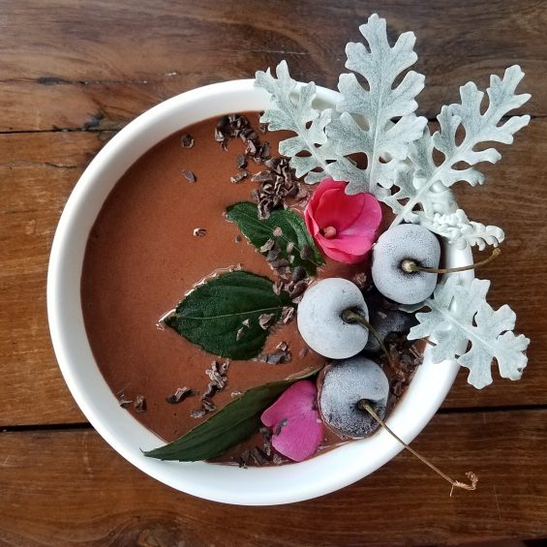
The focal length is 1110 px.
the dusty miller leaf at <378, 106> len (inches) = 2
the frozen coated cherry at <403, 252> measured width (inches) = 1
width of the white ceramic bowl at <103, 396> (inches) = 5
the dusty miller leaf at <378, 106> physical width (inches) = 1
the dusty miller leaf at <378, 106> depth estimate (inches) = 13
